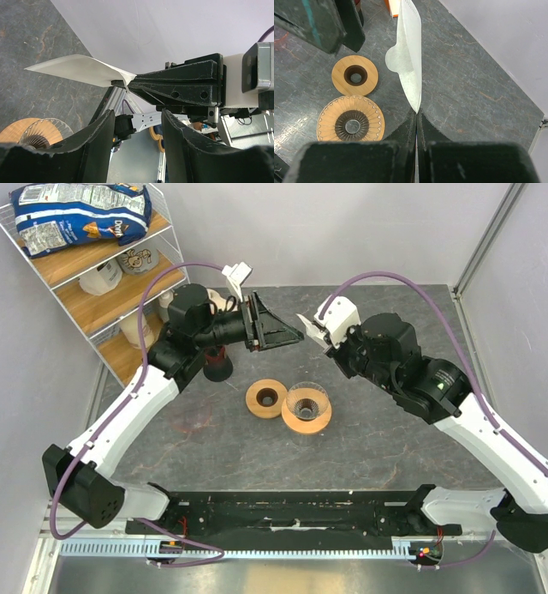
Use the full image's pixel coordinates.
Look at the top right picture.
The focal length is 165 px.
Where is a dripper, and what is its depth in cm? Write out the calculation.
Location: (351, 123)
Opposite edges: (318, 118), (383, 118)
Size in pixels = 383 - 318 = 65 px
Real size: about 11.6 cm
Distance = focal length * real size / size in pixels = 165 * 11.6 / 65 = 29.4 cm
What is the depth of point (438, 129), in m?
0.518
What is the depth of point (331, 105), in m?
0.300
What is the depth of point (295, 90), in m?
0.415
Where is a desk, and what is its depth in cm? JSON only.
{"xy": [471, 84], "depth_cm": 60.2}
